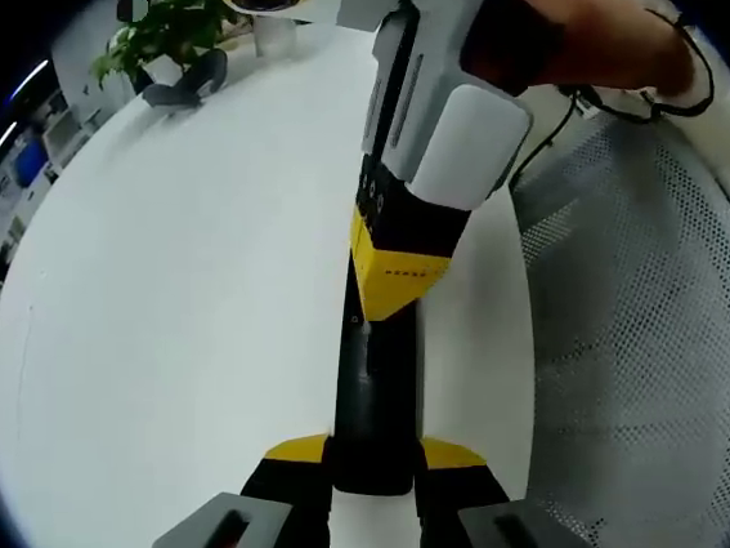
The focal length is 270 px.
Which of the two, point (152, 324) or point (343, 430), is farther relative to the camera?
point (152, 324)

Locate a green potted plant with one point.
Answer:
(170, 29)

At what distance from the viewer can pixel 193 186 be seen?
8.45 inches

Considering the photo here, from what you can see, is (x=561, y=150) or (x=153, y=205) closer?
(x=561, y=150)

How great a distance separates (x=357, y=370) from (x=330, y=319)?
35 mm

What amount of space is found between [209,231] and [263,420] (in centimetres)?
14.3

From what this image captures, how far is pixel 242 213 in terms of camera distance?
19.2cm

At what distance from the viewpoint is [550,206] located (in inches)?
7.00

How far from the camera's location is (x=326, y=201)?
194mm

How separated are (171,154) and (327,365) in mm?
325

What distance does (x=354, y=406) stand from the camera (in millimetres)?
118

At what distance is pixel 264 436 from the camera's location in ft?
0.384

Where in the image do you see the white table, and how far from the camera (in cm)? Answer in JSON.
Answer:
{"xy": [183, 306], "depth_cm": 15.4}

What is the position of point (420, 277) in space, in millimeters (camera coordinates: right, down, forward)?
(19, 1, 93)

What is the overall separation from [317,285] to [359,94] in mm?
274

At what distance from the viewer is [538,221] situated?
0.616 feet

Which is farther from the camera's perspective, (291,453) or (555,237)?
(555,237)

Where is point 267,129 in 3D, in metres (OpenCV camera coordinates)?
(-0.108, -0.160, 0.256)

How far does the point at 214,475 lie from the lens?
0.103m
